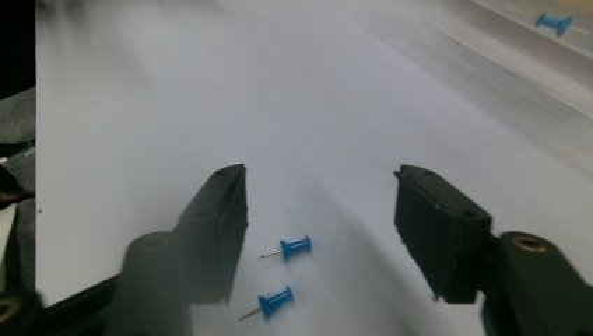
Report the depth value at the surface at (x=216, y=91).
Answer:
20.0cm
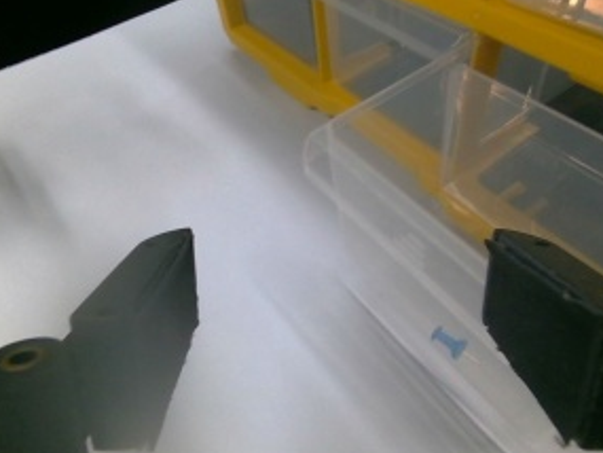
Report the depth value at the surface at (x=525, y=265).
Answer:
8.1cm
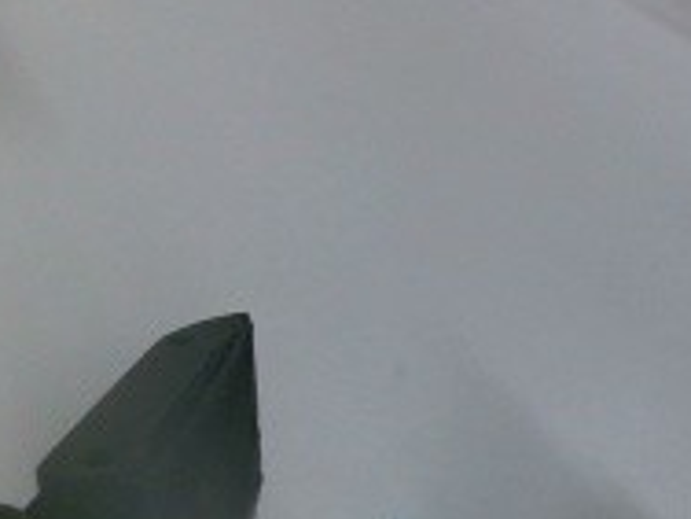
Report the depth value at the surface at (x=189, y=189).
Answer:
21.3cm
